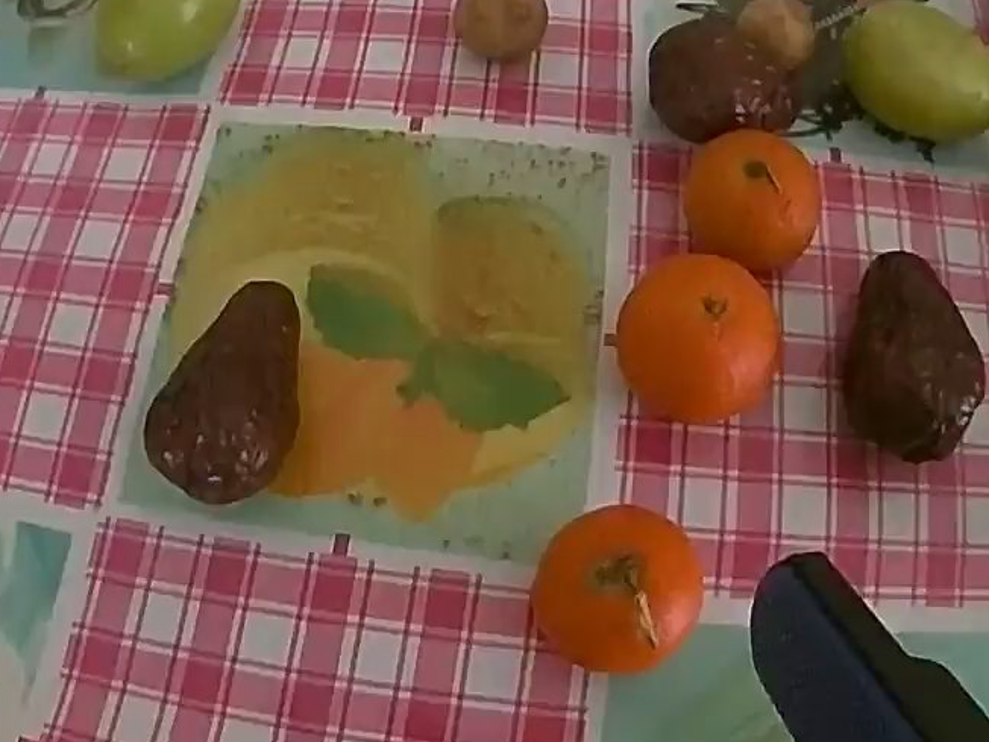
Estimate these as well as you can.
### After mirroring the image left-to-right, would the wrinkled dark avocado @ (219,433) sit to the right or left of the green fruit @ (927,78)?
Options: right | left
right

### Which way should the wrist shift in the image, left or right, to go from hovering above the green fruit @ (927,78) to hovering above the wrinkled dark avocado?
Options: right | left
left

